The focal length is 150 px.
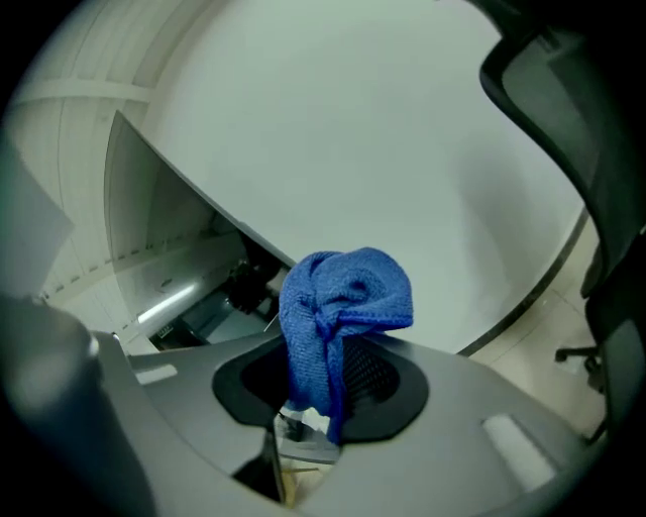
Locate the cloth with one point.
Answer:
[343,302]

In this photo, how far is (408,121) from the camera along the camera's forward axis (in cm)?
34.2

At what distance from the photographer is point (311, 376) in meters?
0.078
